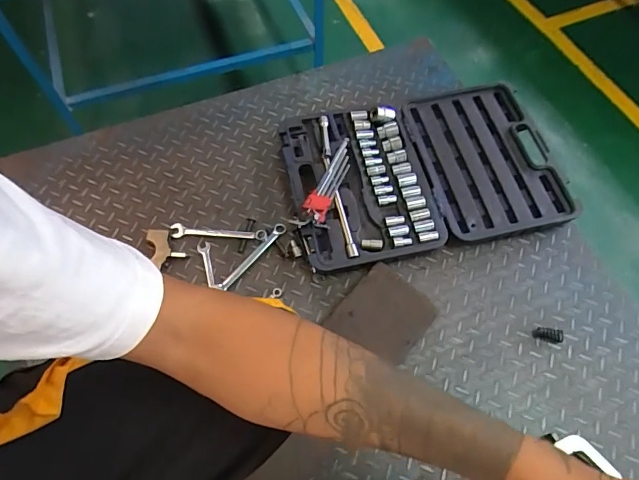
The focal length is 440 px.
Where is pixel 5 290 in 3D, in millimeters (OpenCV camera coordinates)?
(-154, 25, 216)

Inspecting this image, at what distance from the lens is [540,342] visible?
791mm

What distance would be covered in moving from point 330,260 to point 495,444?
56.9 centimetres

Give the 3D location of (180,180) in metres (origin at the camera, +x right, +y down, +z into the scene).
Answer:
(-0.295, -0.126, 0.928)

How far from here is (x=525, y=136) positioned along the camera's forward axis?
96.3cm

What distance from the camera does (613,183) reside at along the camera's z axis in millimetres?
1918

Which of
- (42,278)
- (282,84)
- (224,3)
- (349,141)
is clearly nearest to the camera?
(42,278)

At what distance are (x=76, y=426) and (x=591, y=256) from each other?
35.25 inches

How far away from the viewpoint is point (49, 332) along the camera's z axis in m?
0.24

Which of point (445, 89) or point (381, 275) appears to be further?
point (445, 89)

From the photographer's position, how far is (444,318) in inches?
31.69

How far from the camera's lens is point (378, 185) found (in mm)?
895

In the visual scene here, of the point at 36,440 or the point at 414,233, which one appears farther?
the point at 414,233

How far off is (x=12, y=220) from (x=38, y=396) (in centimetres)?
23.8

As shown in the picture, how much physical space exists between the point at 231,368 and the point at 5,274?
14.8 centimetres

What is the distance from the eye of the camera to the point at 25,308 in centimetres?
22.5

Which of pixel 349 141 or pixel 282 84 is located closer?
pixel 349 141

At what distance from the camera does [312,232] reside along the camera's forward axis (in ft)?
2.76

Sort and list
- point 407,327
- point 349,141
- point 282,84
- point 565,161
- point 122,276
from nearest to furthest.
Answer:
point 122,276
point 407,327
point 349,141
point 282,84
point 565,161

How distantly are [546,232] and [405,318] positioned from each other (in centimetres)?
35.9

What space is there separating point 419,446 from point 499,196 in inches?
29.21

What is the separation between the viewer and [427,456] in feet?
0.92

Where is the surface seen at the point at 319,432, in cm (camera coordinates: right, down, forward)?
(0.0, 13.1, 29.9)
